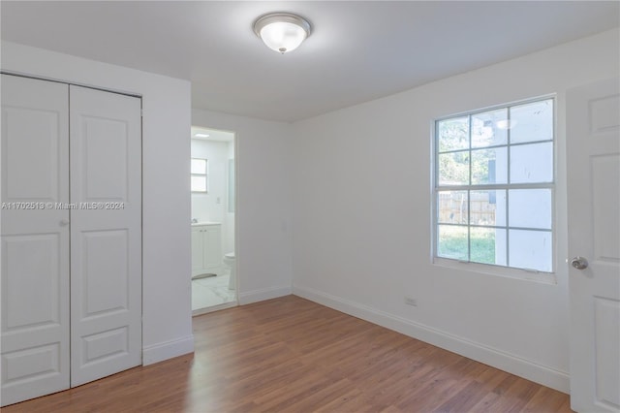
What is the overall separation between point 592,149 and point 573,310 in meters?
1.05

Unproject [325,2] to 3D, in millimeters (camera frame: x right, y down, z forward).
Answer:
(83, -1134, 1790)

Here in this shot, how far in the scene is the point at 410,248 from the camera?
330 cm

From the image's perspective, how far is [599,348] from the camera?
6.61ft

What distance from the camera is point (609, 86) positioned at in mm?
1961

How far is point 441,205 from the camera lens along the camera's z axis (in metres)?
3.14

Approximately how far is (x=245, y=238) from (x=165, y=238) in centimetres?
157

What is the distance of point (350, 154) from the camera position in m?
3.94

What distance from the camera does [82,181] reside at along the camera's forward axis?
2.49 metres

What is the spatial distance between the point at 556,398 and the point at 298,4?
306 centimetres

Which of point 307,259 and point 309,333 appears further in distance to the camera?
point 307,259

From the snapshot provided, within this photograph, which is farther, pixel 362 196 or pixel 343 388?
pixel 362 196

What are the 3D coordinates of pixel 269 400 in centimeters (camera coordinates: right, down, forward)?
(-28, 133, 221)

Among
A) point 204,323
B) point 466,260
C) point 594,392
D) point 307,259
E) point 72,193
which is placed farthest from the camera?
point 307,259

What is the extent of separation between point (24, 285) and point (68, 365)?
670mm

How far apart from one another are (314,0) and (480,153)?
1952 mm

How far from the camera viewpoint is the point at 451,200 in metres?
3.06

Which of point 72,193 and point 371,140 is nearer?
point 72,193

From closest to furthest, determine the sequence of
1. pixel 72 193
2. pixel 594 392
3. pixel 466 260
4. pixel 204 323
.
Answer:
pixel 594 392 → pixel 72 193 → pixel 466 260 → pixel 204 323

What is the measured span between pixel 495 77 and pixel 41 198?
362 cm

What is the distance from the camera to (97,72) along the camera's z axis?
2.53m

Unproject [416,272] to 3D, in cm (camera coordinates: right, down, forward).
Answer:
(107, 67, 325)

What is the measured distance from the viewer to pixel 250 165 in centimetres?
444
